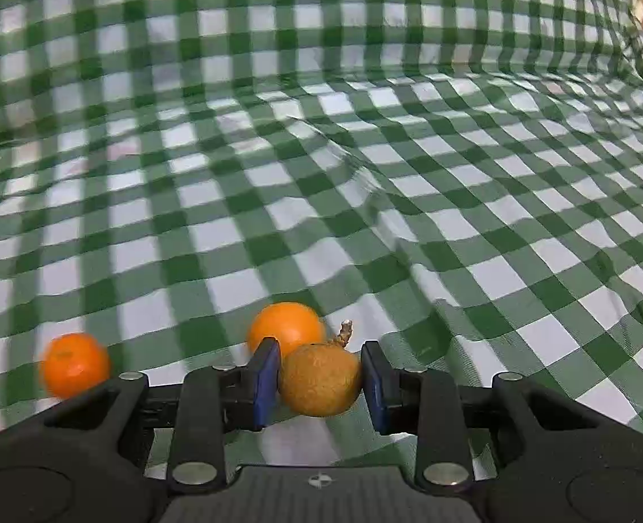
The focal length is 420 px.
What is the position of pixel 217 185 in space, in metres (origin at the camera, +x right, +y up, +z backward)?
(-0.090, 0.066, -0.359)

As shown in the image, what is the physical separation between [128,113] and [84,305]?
11.61 inches

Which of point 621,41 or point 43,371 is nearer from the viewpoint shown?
point 43,371

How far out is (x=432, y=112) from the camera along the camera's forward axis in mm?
471

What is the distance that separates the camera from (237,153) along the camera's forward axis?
0.397 metres

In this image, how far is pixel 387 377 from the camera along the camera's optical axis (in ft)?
0.357

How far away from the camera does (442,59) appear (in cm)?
57.5

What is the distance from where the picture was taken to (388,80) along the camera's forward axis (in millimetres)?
538

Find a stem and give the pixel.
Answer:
[343, 334]

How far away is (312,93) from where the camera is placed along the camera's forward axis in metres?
0.485

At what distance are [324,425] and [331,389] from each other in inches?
3.30

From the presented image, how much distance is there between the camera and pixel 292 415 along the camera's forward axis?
8.04 inches

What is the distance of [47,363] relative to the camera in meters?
0.191

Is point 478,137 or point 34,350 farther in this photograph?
point 478,137

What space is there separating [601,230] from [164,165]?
1.340 ft

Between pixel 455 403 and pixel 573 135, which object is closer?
pixel 455 403

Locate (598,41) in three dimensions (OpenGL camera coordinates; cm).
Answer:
(54.0, 42.2, -62.1)

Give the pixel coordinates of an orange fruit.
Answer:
[285, 328]

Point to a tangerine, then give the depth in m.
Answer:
(74, 363), 0.192 m

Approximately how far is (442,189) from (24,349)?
1.137 ft
